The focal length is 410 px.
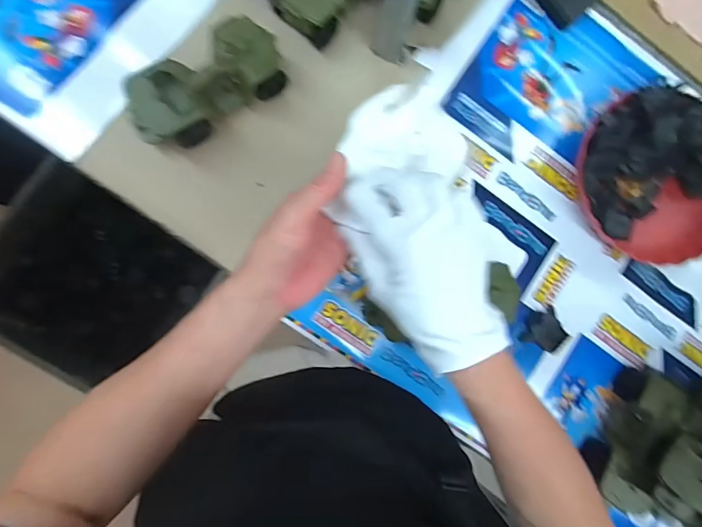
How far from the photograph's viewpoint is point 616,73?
0.554 metres

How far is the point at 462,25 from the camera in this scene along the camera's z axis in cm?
55.4

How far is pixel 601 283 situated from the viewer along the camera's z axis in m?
0.561

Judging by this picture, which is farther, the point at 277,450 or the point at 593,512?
the point at 277,450

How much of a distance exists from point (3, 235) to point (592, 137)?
109.1 centimetres

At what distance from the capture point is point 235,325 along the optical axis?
0.299 m

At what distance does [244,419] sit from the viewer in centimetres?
39.5

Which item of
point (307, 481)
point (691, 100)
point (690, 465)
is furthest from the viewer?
point (691, 100)

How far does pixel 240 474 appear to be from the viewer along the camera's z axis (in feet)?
1.244

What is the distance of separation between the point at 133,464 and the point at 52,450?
0.051 meters

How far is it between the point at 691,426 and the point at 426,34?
616 mm

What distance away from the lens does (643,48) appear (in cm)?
54.7

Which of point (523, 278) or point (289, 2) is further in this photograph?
point (523, 278)

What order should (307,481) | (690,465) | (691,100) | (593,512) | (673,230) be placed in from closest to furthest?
(593,512) → (307,481) → (690,465) → (691,100) → (673,230)

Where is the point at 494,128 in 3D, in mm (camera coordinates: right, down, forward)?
(202, -190, 566)

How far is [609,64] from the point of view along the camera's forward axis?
557 millimetres

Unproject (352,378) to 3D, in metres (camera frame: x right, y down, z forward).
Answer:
(0.003, 0.114, 0.411)

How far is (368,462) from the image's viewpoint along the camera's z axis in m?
0.380

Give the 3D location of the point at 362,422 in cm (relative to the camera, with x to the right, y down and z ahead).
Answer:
(1.2, 15.1, 39.5)

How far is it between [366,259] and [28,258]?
947 mm

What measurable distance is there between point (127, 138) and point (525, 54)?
0.545 metres

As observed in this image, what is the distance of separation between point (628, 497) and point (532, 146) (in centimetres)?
47.9
